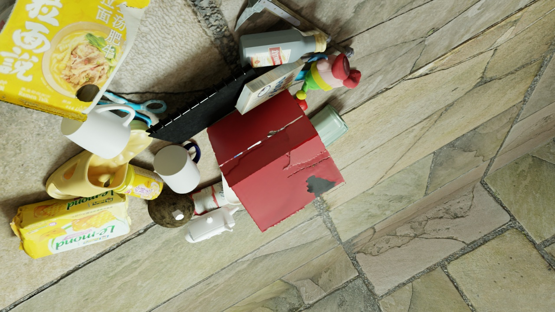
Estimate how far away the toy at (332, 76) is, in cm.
86.5
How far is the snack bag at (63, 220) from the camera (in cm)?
90.9
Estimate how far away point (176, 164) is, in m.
0.88
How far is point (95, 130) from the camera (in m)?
0.66
